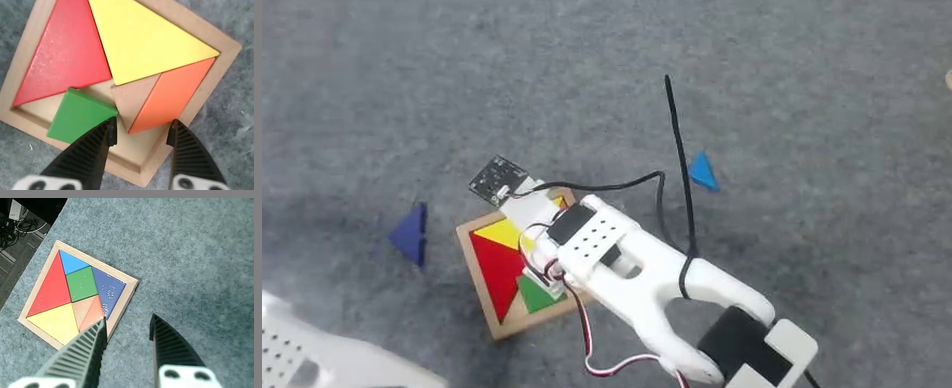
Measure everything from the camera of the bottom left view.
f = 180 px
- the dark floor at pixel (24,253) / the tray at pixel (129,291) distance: 46 inches
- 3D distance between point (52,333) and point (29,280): 3 inches
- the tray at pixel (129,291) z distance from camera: 8 inches
